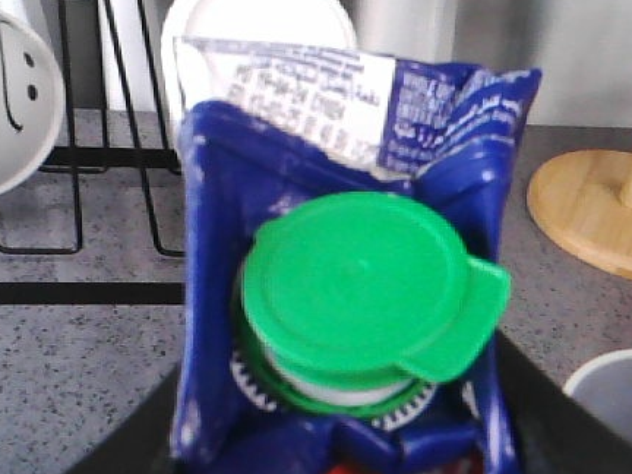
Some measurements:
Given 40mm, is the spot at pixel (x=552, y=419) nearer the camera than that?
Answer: no
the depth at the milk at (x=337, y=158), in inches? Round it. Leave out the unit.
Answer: 4
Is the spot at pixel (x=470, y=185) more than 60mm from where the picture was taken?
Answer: yes
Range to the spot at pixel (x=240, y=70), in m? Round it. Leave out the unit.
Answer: 0.10
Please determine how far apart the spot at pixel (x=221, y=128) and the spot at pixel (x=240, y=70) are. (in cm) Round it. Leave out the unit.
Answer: 1
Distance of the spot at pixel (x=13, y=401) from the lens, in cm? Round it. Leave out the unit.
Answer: 33
